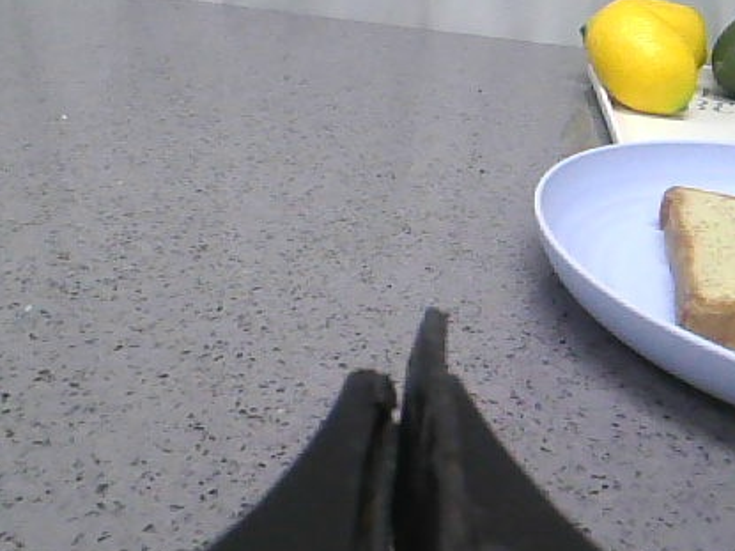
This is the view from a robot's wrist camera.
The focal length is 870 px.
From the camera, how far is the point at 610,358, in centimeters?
29.2 cm
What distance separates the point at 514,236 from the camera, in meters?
0.378 m
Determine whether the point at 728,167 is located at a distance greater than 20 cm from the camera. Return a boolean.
True
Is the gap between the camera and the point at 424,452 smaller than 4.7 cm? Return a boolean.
False
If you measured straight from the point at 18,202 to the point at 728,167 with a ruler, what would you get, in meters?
0.323 m
